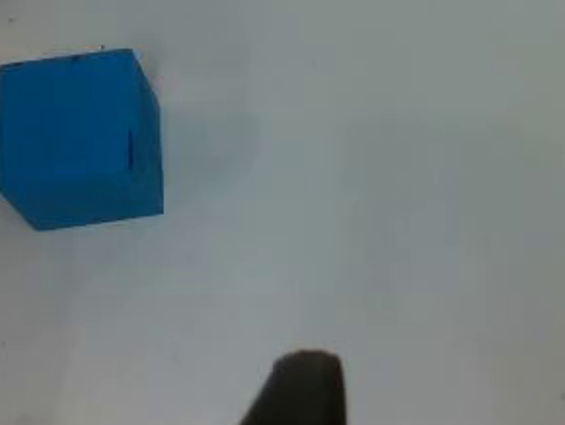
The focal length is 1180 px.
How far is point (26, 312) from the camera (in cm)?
44.9
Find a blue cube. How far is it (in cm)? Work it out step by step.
Location: (78, 139)
Opposite edges: (65, 57), (87, 225)
Span in the image = √((87 - 65)² + (225 - 57)²) = 169 px
True span ≈ 6.6 cm
Distance from the camera = focal length · true span / span in the image = 1180 · 6.6 / 169 = 46.1 cm
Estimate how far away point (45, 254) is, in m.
0.459
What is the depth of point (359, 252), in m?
0.453
